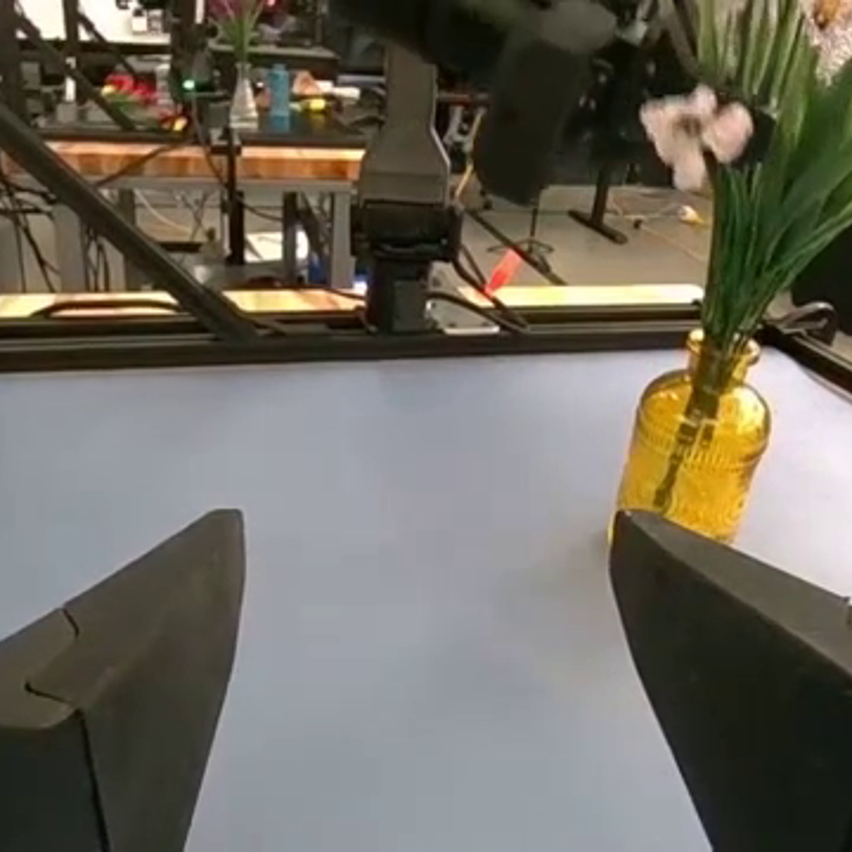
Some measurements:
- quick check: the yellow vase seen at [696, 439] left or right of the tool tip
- The yellow vase seen at [696, 439] lies to the gripper's right.
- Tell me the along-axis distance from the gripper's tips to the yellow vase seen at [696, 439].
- For the fingertips to be even with the yellow vase seen at [696, 439], the arm must advance 26.4 centimeters.
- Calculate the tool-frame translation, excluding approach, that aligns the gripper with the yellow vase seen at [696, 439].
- To line the gripper up with the yellow vase seen at [696, 439] in its own frame, it should move 14.9 centimeters right and 8.7 centimeters down.
